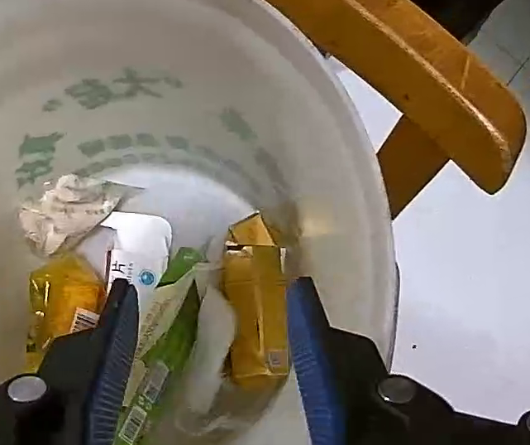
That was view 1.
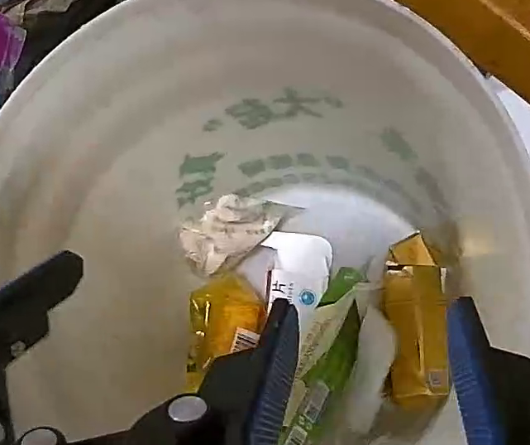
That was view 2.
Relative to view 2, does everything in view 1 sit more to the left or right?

left

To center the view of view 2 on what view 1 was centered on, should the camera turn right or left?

right

